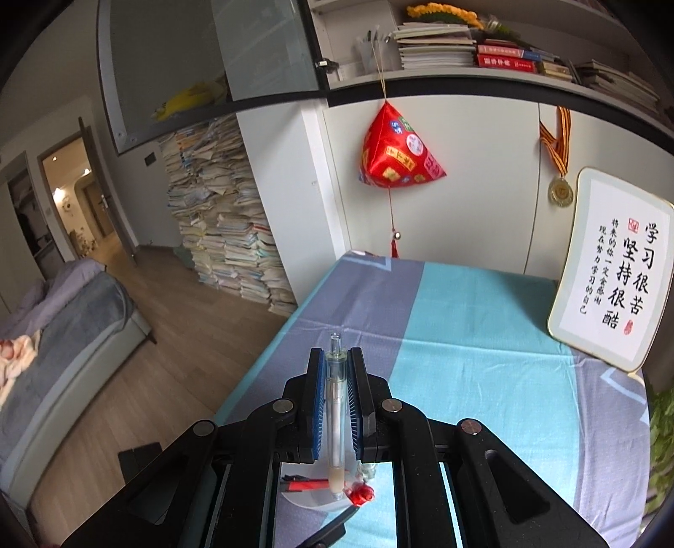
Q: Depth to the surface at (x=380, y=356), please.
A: around 31.9cm
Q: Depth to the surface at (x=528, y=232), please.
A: around 48.8cm
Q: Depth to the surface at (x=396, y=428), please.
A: around 6.9cm
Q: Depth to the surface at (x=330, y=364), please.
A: around 11.3cm
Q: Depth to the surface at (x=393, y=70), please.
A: around 44.2cm
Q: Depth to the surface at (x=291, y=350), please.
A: around 35.4cm
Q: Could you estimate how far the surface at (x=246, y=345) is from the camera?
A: around 109.9cm
